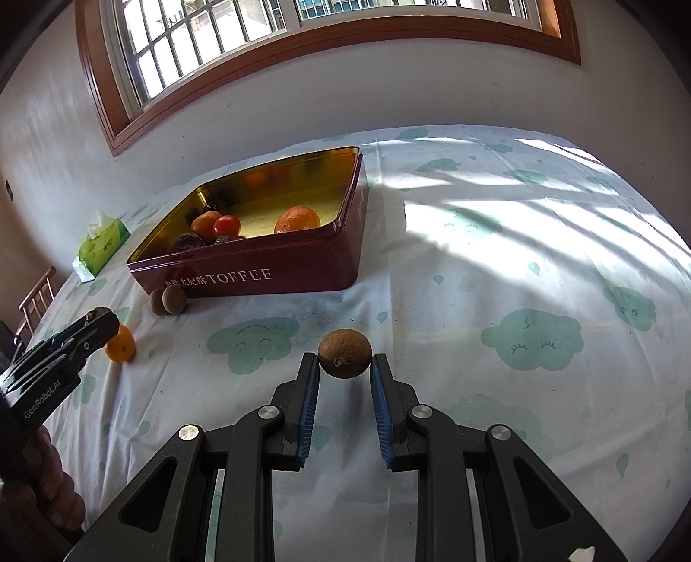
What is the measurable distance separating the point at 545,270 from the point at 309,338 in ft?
0.579

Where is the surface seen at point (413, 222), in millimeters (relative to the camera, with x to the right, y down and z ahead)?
(62, -63, 223)

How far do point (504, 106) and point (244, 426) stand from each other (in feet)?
2.521

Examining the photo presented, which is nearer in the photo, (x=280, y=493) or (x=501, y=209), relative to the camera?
(x=280, y=493)

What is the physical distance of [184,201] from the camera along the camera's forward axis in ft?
0.963

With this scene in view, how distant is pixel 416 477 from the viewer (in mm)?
95

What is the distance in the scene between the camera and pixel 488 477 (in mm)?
55

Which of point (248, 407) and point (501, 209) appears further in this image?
point (501, 209)

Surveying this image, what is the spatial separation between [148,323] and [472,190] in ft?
1.185

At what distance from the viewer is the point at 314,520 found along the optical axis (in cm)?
8.8

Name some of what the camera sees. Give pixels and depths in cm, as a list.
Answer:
- tin [259, 268]: 17.8 cm
- small brown round fruit [344, 353]: 11.4 cm

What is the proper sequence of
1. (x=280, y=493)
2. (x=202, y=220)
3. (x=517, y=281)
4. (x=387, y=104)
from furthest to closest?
(x=387, y=104) > (x=202, y=220) > (x=517, y=281) > (x=280, y=493)

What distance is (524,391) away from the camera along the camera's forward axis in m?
0.107

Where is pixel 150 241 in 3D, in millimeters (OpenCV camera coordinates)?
(-221, -60, 242)

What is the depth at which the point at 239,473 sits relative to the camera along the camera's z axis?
0.052 m

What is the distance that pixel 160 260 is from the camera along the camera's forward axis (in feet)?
0.615

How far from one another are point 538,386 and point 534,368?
10 millimetres

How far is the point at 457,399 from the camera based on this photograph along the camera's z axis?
0.116 meters
